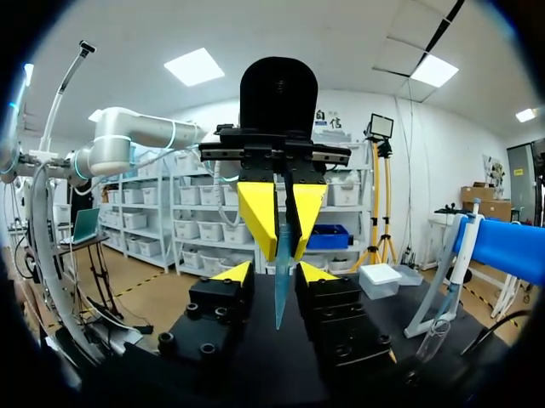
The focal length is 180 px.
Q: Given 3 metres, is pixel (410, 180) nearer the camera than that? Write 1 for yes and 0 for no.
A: 1
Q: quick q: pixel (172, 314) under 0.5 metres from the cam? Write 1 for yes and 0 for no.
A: 0
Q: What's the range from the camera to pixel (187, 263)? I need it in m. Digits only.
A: 2.1
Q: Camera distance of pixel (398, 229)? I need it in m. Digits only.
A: 2.1
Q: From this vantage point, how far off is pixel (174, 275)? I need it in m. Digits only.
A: 2.0
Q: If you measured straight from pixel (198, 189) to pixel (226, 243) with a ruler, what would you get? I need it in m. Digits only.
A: 0.8
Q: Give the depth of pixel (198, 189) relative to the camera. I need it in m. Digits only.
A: 2.1
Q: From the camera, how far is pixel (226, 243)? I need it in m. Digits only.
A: 1.9
